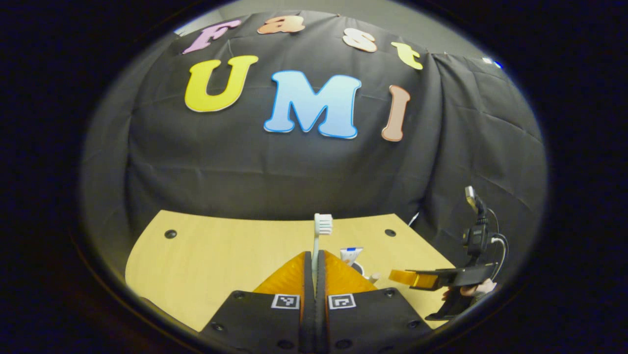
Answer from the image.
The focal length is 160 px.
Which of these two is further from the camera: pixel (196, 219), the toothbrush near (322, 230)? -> Pixel (196, 219).
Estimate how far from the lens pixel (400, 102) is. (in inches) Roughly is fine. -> 26in.
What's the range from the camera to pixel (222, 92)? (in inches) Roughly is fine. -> 21in.
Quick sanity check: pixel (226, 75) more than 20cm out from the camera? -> Yes.
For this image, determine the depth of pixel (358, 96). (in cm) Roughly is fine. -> 64cm.
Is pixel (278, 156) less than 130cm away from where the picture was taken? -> Yes.
